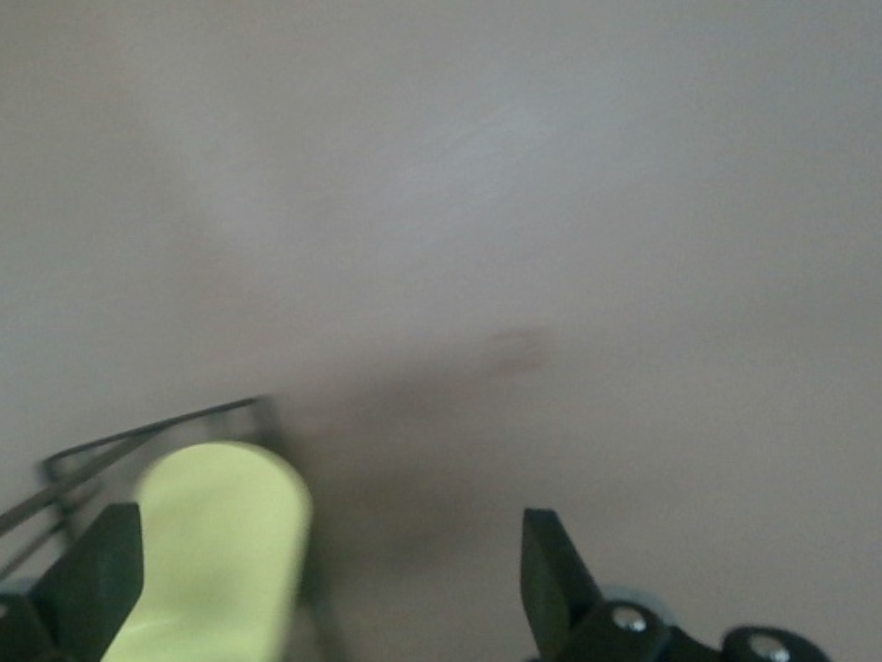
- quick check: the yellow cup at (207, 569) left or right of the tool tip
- left
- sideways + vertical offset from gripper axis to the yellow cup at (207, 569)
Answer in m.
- left: 0.044 meters / down: 0.036 meters
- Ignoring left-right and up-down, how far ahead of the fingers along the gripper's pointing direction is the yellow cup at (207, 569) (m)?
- 0.041 meters
